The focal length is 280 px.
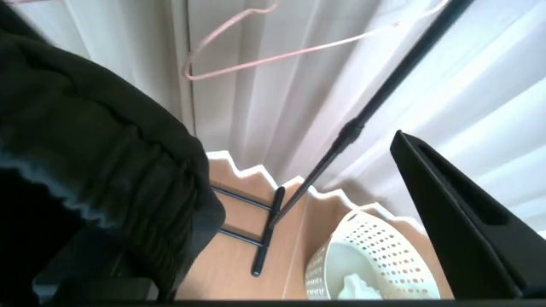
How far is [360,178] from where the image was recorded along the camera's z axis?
1125 millimetres

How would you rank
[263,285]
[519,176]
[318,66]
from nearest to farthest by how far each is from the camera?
[318,66] → [519,176] → [263,285]

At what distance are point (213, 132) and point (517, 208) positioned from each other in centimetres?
119.1

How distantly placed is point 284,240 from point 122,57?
3.090 feet

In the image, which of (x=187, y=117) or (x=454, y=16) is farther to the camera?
(x=187, y=117)

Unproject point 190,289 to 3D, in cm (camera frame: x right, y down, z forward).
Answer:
(-30.9, 51.9, 105.5)

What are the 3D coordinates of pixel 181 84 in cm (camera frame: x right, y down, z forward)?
(-29.1, -22.4, 89.3)

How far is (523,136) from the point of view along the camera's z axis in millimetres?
710

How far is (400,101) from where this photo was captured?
28.80 inches

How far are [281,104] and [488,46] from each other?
0.550 m

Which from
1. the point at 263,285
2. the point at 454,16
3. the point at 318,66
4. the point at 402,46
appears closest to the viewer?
the point at 454,16

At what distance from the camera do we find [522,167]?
809mm

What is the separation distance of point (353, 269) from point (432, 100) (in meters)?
0.788

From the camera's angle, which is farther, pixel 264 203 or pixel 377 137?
pixel 264 203

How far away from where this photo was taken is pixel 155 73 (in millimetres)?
939

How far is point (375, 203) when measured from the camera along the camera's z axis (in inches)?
49.60

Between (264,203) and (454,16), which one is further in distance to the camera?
(264,203)

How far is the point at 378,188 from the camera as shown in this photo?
1.149 meters

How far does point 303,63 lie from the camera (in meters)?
0.746

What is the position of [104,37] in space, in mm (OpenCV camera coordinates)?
(-516, -362, 847)

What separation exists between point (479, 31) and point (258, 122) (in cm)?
65.4

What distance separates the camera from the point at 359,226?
104.0 centimetres

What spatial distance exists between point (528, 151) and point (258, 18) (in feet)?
2.634
